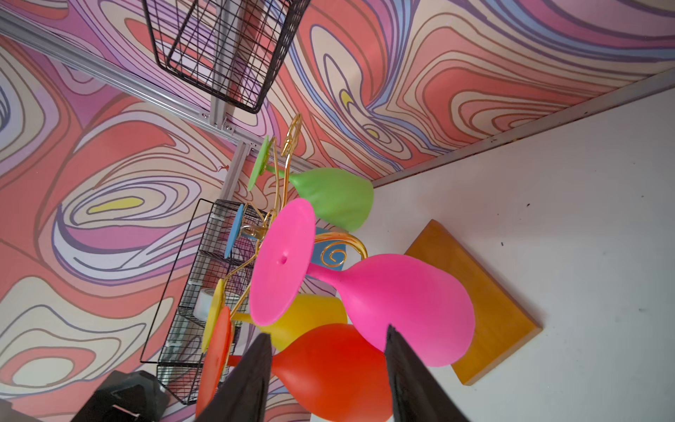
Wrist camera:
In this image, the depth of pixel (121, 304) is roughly 52 centimeters.
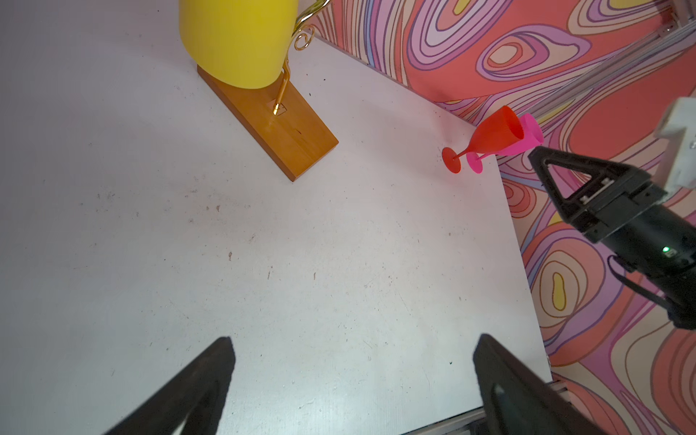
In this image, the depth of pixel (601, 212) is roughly 23 centimeters.
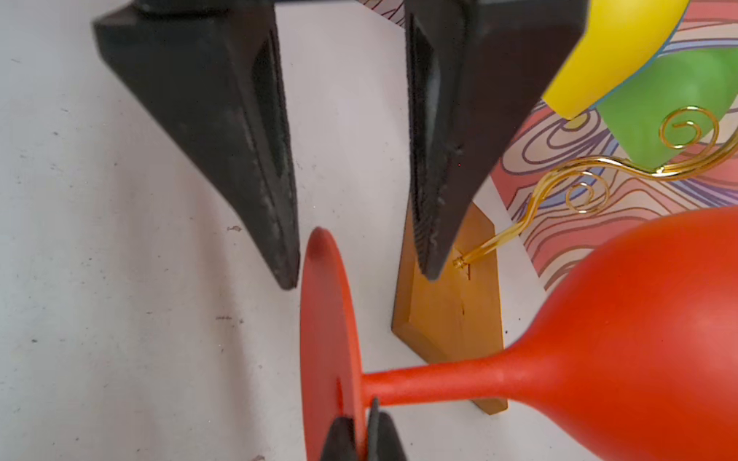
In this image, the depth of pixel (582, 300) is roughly 13 centimeters.
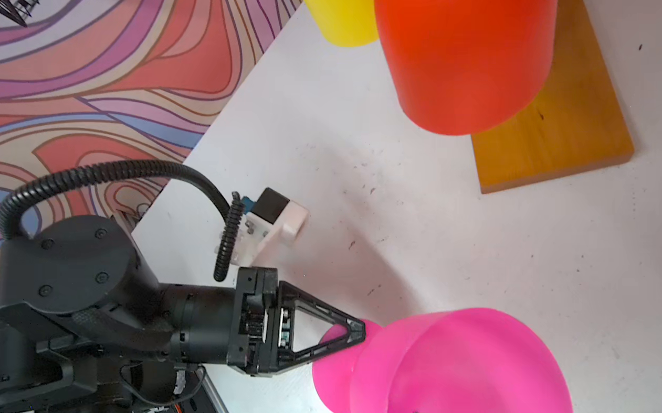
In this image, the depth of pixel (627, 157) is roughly 30 centimeters.
